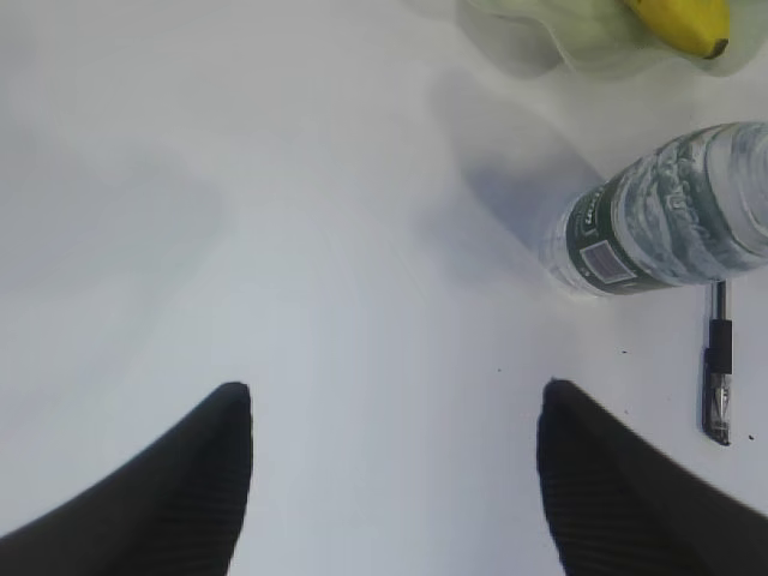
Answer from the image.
Prompt: Nudging the banana sideways with fingers on its left side in the camera's view: away from the gripper or toward the gripper?
Response: away from the gripper

Prompt: Reading the picture downward from its upper edge, which comes last, the bottle at (681, 219) or the banana?
Response: the bottle

Prompt: If the bottle at (681, 219) were nudged away from the picture's centre line, which way would it travel, right or left?
Response: right

Prompt: If the gripper sweeps from the far right of the camera view to the far left, does it pass the banana before or after passing its current position?
Response: before

